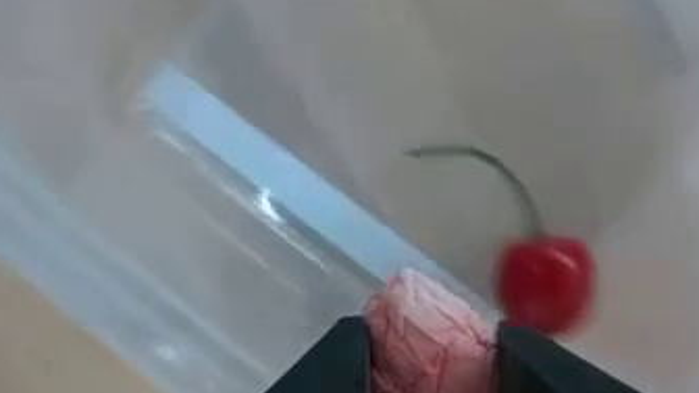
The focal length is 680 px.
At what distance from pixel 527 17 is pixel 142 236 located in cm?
11.4

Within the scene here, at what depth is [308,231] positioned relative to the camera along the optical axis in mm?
176

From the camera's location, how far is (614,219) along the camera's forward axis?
17.1 cm

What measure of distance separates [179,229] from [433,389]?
9.5cm

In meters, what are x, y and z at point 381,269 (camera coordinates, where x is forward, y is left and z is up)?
(0.174, -0.008, -0.019)

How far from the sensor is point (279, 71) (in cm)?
17.8

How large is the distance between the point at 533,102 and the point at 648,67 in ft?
0.101

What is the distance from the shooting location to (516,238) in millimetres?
172

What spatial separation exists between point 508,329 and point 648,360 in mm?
89

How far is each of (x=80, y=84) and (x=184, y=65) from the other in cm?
2.8

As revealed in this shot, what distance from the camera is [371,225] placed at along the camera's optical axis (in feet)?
0.573

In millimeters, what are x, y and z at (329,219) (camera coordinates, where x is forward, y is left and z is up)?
(176, 5, -6)

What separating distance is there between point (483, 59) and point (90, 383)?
0.433 ft

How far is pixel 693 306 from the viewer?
0.168 m

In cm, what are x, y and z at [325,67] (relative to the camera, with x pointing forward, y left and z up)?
(17.7, 0.6, 3.3)

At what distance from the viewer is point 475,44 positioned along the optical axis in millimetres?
175

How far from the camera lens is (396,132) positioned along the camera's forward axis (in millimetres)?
175

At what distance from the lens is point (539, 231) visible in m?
0.172
